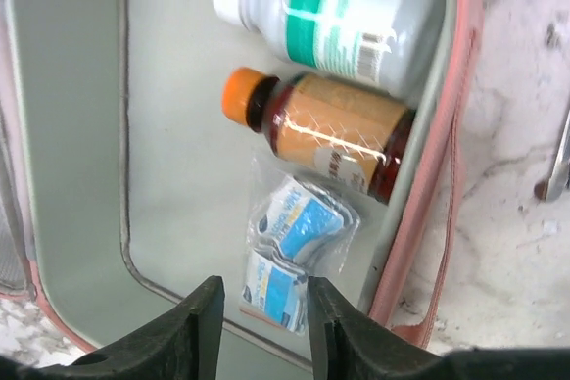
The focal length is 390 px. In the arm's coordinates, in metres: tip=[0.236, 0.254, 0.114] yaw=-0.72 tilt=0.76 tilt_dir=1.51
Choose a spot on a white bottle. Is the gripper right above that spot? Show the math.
White bottle: pixel (375, 43)
Going straight down, the gripper lands at: (337, 233)
Gap right in the picture ≈ 0.026 m
Gap up in the picture ≈ 0.089 m
Picture right, in the arm's axes = (cos(yaw), sin(yaw)) = (cos(-0.72), sin(-0.72)) = (0.752, -0.659)
Picture up, in the arm's axes = (-sin(yaw), cos(yaw)) = (0.659, 0.752)
Move = gap right × picture right + gap up × picture up = 0.026 × (0.752, -0.659) + 0.089 × (0.659, 0.752) = (0.078, 0.050) m
Goal = tip + move = (0.236, 0.254) + (0.078, 0.050) = (0.314, 0.304) m
Distance to move = √(0.078² + 0.050²) = 0.093 m
Lined up (within 0.02 m)? 0.093 ≥ 0.02, so no
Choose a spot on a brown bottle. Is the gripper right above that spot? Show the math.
Brown bottle: pixel (338, 129)
Going straight down, the gripper lands at: (337, 233)
Gap right in the picture ≈ 0.011 m
Gap up in the picture ≈ 0.056 m
Picture right, in the arm's axes = (cos(yaw), sin(yaw)) = (cos(-0.72), sin(-0.72)) = (0.752, -0.659)
Picture up, in the arm's axes = (-sin(yaw), cos(yaw)) = (0.659, 0.752)
Move = gap right × picture right + gap up × picture up = 0.011 × (0.752, -0.659) + 0.056 × (0.659, 0.752) = (0.045, 0.035) m
Goal = tip + move = (0.236, 0.254) + (0.045, 0.035) = (0.281, 0.289) m
Distance to move = √(0.045² + 0.035²) = 0.057 m
Lined up (within 0.02 m)? 0.057 ≥ 0.02, so no
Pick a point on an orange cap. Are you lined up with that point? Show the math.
Orange cap: pixel (240, 85)
Going straight down, the gripper lands at: (337, 233)
Gap right in the picture ≈ -0.044 m
Gap up in the picture ≈ 0.076 m
Picture right, in the arm's axes = (cos(yaw), sin(yaw)) = (cos(-0.72), sin(-0.72)) = (0.752, -0.659)
Picture up, in the arm's axes = (-sin(yaw), cos(yaw)) = (0.659, 0.752)
Move = gap right × picture right + gap up × picture up = -0.044 × (0.752, -0.659) + 0.076 × (0.659, 0.752) = (0.017, 0.086) m
Goal = tip + move = (0.236, 0.254) + (0.017, 0.086) = (0.253, 0.340) m
Distance to move = √(0.017² + 0.086²) = 0.088 m
Lined up (within 0.02 m)? 0.088 ≥ 0.02, so no
